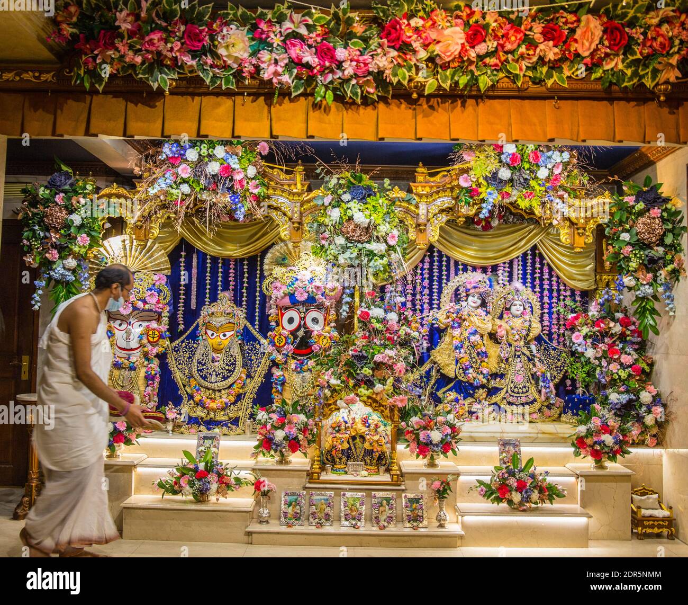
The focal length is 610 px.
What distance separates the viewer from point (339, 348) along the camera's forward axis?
6.01 metres

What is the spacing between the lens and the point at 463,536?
5.32m

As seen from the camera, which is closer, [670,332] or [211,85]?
[211,85]

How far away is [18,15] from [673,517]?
6.78 metres

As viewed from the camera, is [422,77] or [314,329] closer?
[422,77]

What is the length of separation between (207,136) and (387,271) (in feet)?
7.77

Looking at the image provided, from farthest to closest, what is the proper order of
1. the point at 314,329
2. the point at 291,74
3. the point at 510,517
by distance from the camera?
the point at 314,329
the point at 510,517
the point at 291,74

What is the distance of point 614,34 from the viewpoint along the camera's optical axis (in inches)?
168

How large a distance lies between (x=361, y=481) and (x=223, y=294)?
2.55 m

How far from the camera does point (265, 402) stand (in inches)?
264

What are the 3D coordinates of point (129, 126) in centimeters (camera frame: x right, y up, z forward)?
(-160, 131, 454)

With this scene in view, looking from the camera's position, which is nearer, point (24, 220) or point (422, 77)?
point (422, 77)

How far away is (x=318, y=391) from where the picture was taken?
5.94 meters

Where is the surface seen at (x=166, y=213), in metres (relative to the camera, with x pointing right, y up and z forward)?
(-1.89, 0.94, 6.47)

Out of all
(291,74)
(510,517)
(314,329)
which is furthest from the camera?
(314,329)

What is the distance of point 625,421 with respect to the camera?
235 inches

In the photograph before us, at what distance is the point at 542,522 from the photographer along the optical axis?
5371 mm

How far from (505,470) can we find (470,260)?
2339 millimetres

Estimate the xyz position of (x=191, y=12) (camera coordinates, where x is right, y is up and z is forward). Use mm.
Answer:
(-1066, 2027, 4262)

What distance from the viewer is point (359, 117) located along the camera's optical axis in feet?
14.8

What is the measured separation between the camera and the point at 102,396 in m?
3.61

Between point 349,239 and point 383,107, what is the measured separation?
1810 mm

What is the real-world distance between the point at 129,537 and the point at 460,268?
431 centimetres
